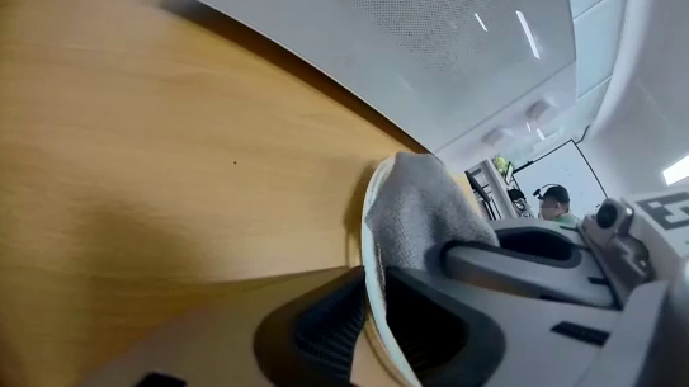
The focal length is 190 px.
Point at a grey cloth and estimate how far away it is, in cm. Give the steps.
Location: (421, 209)
Endpoints: (397, 156), (439, 250)
Size in pixels = √((439 − 397)² + (250 − 156)²) = 103 px
Real size ≈ 7.6 cm
Distance = focal length × real size / size in pixels = 190 × 7.6 / 103 = 14.0 cm
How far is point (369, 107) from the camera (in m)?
0.24
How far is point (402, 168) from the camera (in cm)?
14.4
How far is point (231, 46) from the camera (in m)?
0.12
